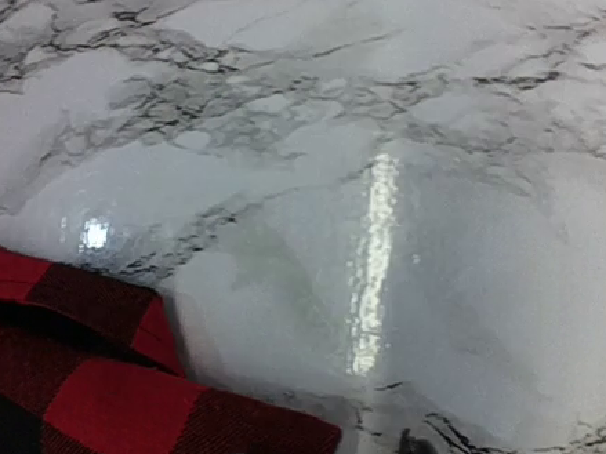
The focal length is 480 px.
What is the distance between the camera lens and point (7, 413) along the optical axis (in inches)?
4.64

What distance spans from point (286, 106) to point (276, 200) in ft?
0.107

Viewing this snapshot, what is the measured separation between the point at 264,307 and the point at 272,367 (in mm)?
20

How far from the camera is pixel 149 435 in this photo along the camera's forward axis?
0.108 meters

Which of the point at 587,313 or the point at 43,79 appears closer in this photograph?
the point at 587,313

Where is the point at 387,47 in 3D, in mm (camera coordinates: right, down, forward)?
(29, -61, 153)

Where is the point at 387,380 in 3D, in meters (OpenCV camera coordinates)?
(0.025, 0.046, 0.138)

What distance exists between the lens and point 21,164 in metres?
0.182

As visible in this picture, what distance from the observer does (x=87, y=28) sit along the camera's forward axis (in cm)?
18.5

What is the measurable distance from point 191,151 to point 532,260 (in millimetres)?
119

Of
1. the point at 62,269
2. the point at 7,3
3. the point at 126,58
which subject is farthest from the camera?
the point at 7,3

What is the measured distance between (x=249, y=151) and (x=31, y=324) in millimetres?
95

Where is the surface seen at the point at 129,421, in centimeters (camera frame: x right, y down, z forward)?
(-4.5, 5.0, 11.1)

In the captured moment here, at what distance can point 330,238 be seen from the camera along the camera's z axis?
0.485ft

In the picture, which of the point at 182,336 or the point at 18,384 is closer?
the point at 18,384

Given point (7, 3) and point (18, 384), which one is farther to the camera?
point (7, 3)

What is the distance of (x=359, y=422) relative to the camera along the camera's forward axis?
0.137 meters

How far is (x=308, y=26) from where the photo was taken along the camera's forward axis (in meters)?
0.161

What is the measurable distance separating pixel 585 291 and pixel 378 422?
0.249 ft

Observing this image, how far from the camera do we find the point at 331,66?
156mm

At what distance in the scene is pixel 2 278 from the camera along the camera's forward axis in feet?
0.479

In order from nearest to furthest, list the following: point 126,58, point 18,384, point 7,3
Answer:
point 18,384 < point 126,58 < point 7,3

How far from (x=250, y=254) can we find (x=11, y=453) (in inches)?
3.99
